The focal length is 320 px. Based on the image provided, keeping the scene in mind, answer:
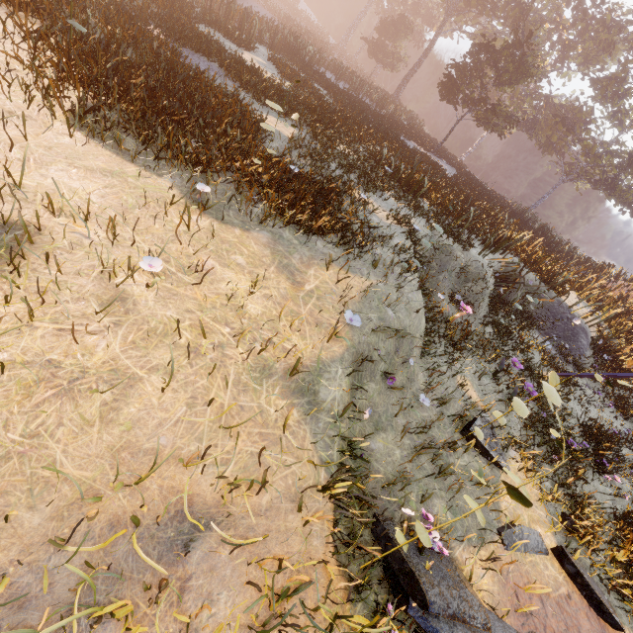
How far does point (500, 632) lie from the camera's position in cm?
362

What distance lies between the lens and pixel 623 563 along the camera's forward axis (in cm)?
548

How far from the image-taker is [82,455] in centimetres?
221

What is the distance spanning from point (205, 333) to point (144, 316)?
1.98 feet

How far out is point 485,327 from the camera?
9.85 m

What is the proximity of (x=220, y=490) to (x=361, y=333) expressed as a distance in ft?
9.13

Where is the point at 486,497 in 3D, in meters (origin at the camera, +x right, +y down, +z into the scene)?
(2.73, 2.92, 5.09)

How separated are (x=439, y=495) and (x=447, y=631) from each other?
5.62 feet

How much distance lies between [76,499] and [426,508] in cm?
413

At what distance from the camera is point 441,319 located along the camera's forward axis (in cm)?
833

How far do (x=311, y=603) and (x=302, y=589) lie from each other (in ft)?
1.25

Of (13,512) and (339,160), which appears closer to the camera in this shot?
(13,512)

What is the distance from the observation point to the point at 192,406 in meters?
2.74

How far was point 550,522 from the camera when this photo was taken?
216 inches

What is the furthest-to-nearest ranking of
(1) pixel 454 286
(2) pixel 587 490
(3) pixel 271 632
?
(1) pixel 454 286 > (2) pixel 587 490 > (3) pixel 271 632

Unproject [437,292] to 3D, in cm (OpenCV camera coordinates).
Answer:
(366, -73, 955)

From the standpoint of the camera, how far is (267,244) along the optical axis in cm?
474

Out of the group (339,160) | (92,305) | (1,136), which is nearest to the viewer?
(92,305)

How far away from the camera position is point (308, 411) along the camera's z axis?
3223mm

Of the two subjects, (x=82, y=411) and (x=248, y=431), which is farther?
(x=248, y=431)

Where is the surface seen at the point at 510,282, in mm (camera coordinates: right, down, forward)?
(7249, -1273, 11805)

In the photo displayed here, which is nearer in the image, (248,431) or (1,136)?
(248,431)

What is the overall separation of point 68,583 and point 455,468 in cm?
471
